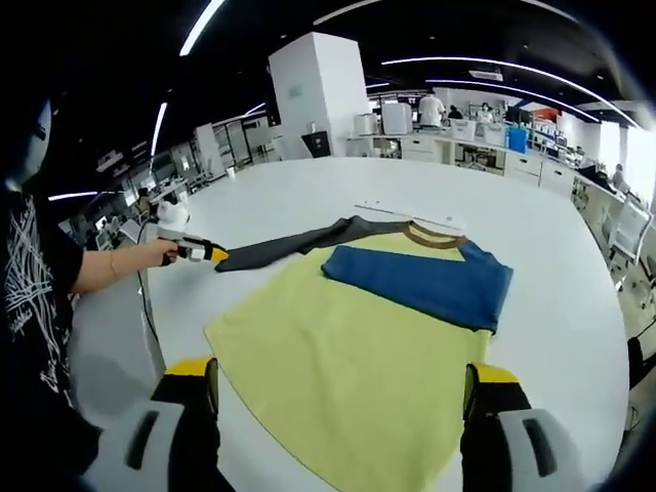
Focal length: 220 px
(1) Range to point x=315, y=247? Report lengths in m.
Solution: Approximately 0.43 m.
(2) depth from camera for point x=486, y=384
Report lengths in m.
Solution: Approximately 0.07 m.
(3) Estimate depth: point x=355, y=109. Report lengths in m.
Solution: Approximately 2.41 m.
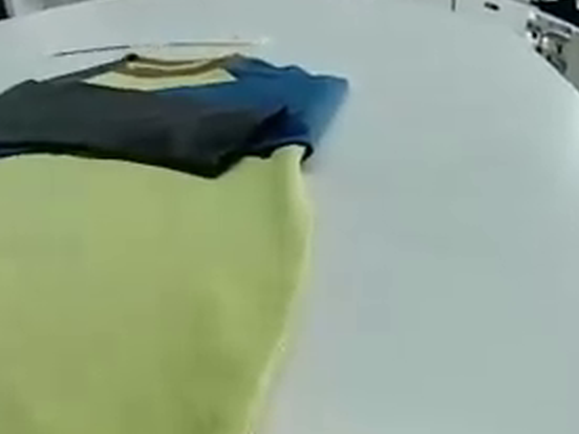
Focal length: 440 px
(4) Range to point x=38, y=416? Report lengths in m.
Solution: Approximately 0.12 m.
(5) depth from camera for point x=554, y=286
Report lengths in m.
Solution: Approximately 0.20 m.
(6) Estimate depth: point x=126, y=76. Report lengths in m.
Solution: Approximately 0.40 m.
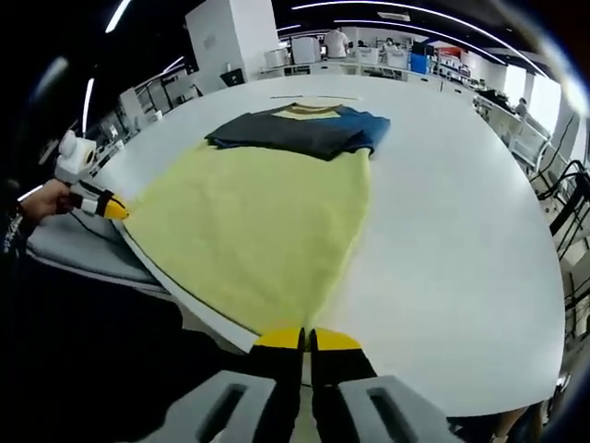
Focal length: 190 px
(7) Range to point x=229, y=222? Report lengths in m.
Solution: Approximately 0.18 m.
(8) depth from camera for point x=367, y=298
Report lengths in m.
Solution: Approximately 0.12 m.
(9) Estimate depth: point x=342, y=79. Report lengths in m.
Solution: Approximately 0.64 m.
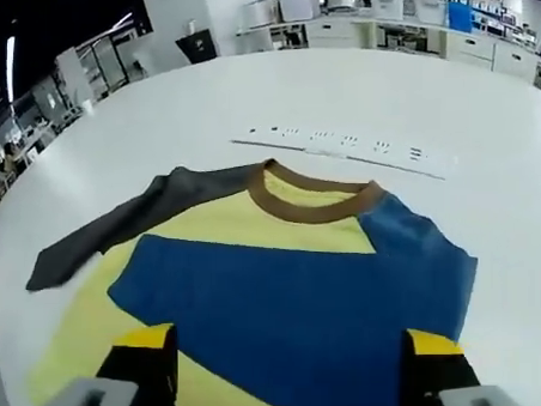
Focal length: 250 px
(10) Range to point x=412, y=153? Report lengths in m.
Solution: Approximately 0.26 m.
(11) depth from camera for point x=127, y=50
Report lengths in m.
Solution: Approximately 4.28 m.
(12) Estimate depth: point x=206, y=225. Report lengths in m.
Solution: Approximately 0.25 m.
